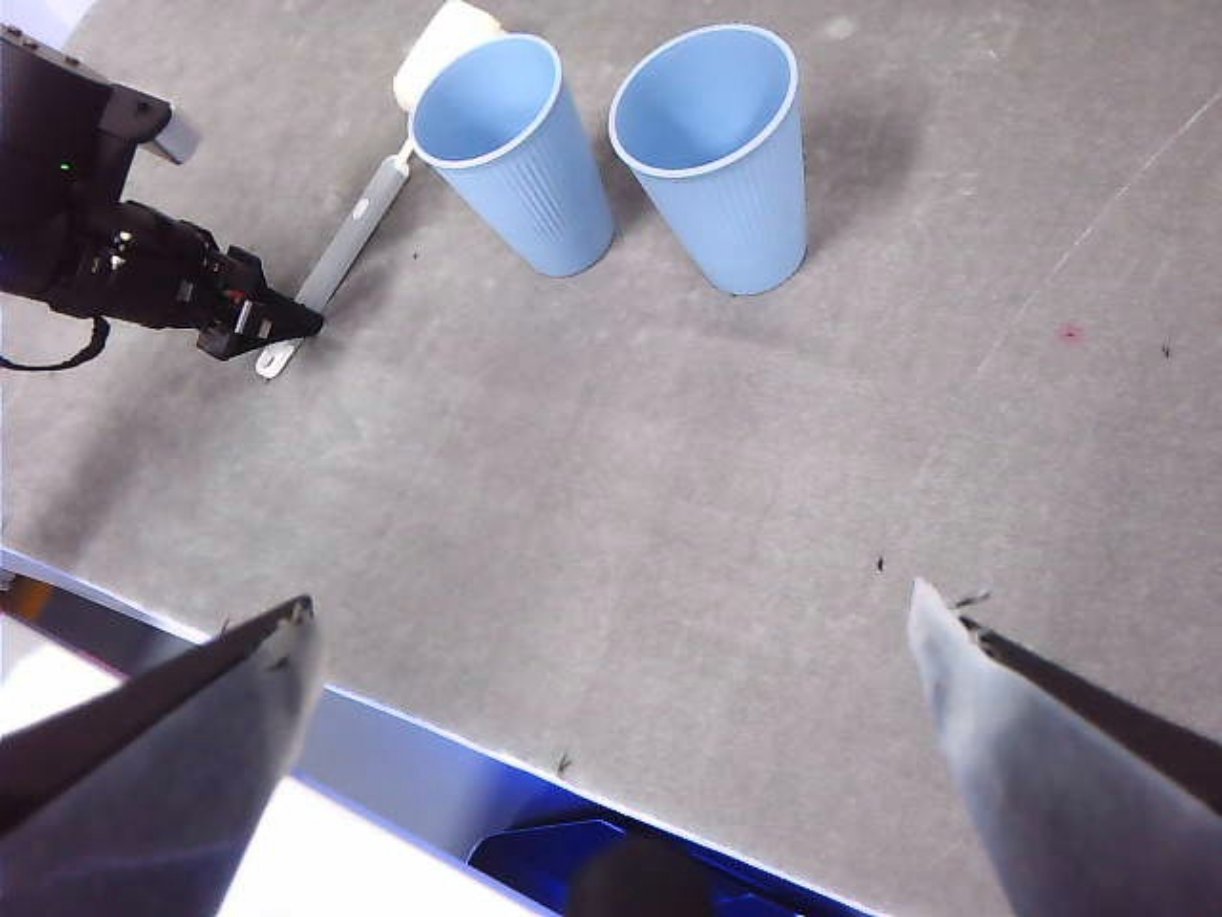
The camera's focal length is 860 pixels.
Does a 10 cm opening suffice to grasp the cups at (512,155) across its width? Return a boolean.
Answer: True
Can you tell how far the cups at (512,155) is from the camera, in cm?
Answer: 39.8
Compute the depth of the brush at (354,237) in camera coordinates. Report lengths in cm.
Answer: 56.3
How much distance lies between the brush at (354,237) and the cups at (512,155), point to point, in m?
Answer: 0.207
